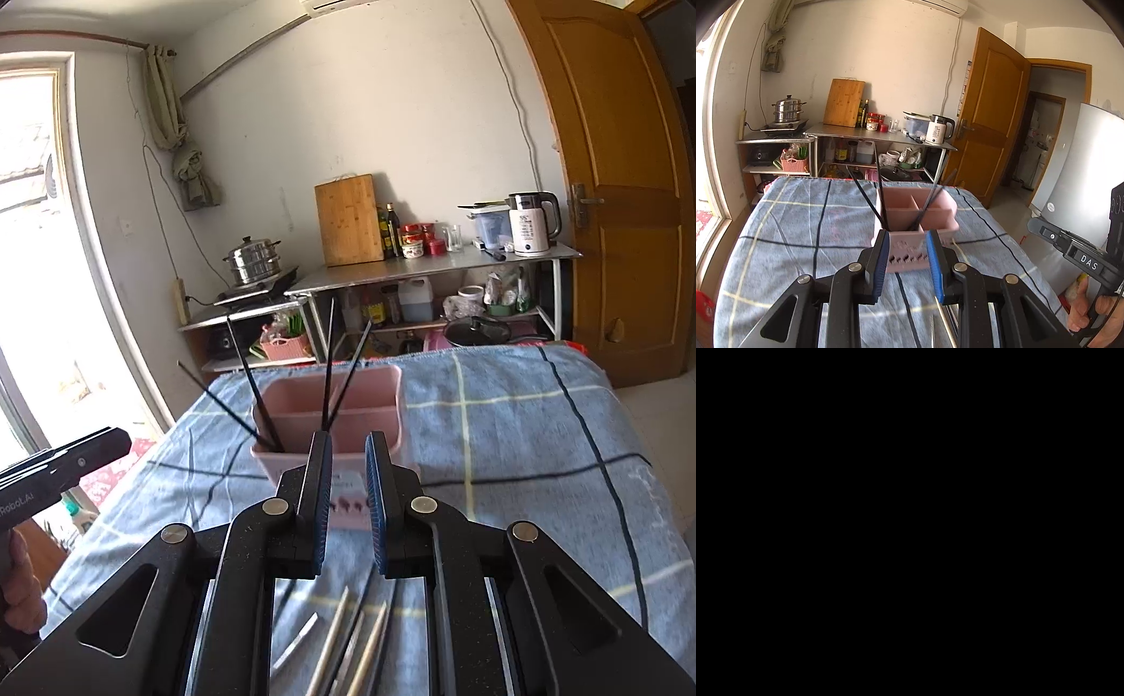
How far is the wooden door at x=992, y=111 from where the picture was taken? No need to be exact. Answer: Estimated at 57 inches.
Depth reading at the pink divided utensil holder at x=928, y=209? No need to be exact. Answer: 12 inches from the camera.
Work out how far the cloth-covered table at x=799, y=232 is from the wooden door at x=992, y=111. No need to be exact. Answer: Looks like 67 inches.
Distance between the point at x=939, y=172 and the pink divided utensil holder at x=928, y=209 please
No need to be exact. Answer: 46 inches or so.
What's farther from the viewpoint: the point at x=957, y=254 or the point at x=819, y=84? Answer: The point at x=819, y=84, it's more distant.
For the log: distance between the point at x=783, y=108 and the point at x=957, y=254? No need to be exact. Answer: Around 57 inches.
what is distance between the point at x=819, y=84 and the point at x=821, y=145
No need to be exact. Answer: About 24 inches, straight-line.
